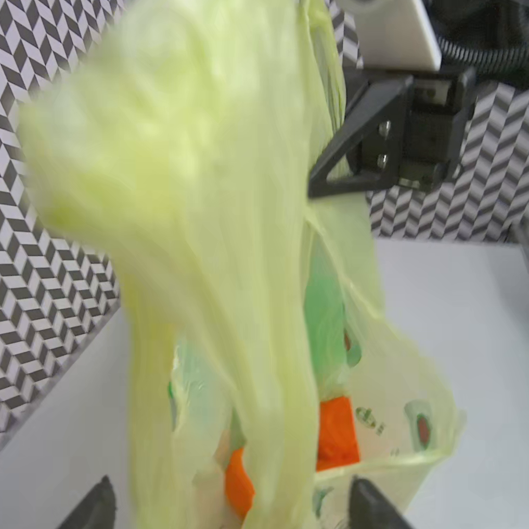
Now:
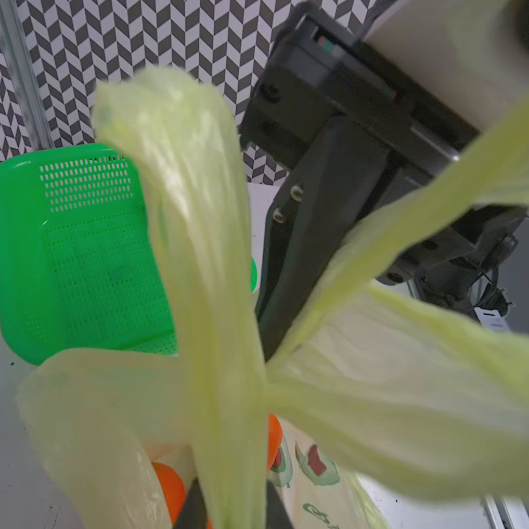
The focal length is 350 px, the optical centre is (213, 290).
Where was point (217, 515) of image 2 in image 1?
moved
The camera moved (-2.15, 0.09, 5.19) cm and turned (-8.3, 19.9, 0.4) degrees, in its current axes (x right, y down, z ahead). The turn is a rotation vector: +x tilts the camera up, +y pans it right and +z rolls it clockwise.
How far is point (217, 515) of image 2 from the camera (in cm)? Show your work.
In image 1: it moved, so can't triangulate
Depth: about 7.7 cm
